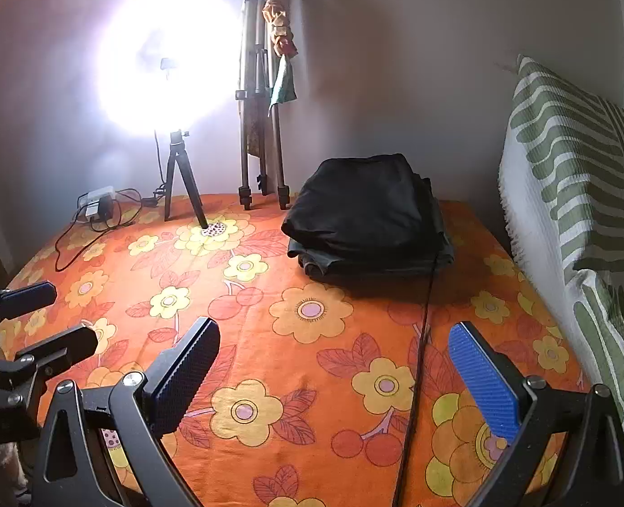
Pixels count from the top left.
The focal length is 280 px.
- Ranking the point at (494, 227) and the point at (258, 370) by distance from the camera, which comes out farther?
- the point at (494, 227)
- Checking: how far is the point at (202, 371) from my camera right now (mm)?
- 91 mm
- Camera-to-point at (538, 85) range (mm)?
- 354 mm
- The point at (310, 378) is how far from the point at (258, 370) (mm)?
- 58 mm
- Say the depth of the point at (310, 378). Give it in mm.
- 275 mm
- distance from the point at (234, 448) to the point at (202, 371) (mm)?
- 184 mm
